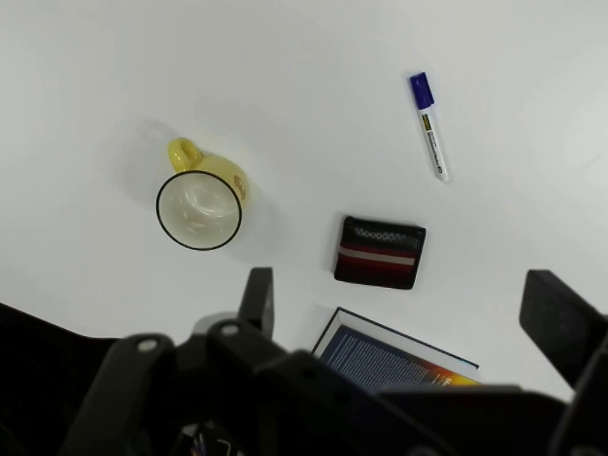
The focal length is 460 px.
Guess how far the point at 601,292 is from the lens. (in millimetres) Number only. 634
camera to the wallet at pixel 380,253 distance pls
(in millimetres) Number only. 599
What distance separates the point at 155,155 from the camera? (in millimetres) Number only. 585
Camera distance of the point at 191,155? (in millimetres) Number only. 553
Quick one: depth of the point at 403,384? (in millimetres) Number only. 657
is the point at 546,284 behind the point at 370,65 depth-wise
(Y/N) N.
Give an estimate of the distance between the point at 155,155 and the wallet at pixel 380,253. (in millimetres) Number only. 311
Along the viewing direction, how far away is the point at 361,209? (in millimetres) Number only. 601
